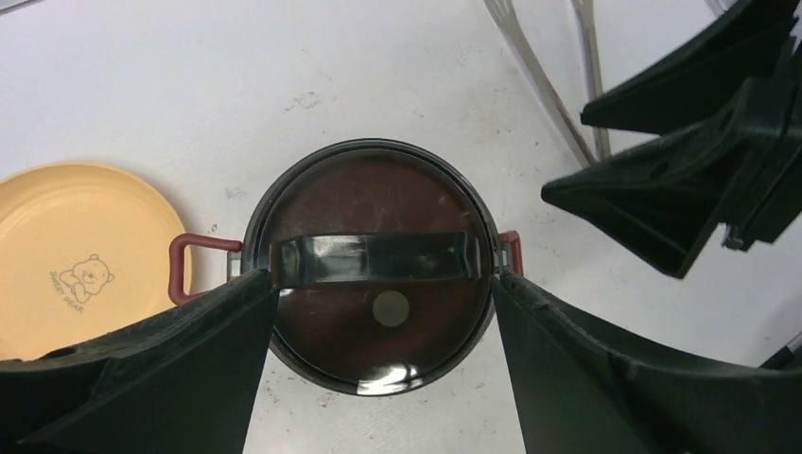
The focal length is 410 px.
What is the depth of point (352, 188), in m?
0.227
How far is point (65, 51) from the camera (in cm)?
39.3
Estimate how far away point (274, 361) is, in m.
0.380
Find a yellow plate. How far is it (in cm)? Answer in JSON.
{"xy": [90, 226], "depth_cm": 36.8}
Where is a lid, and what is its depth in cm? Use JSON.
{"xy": [374, 336], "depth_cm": 22.8}
